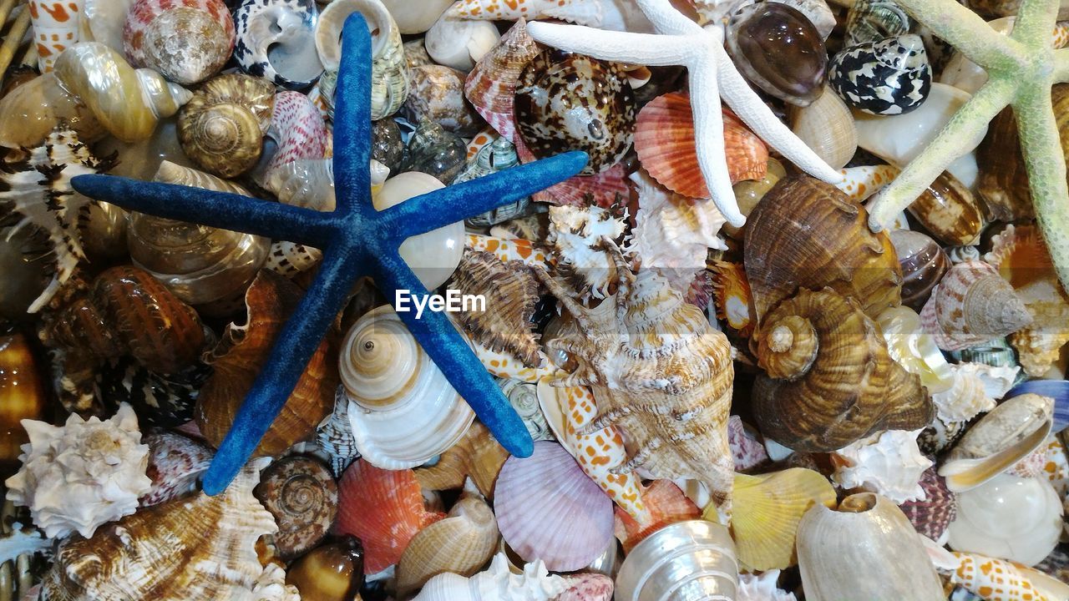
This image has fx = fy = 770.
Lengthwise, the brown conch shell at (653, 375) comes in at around 3.2 inches.
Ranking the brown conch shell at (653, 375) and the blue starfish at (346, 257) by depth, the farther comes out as the brown conch shell.
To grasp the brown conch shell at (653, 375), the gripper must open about 1.8 inches.
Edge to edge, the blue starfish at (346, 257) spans 4.6 inches.
